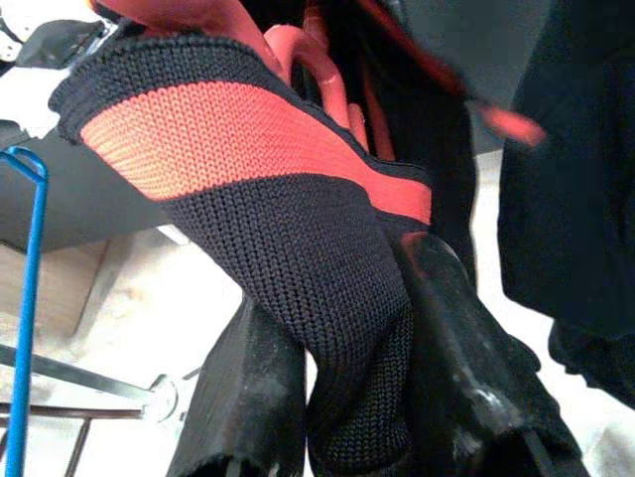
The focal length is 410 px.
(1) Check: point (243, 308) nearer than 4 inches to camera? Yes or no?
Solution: Yes.
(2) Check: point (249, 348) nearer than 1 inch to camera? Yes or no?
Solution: No.
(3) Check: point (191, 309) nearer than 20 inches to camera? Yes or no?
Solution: No.
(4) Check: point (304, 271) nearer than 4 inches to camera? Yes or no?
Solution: Yes.
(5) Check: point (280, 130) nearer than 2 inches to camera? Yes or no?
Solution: No.
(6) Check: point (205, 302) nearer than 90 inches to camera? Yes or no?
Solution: Yes.
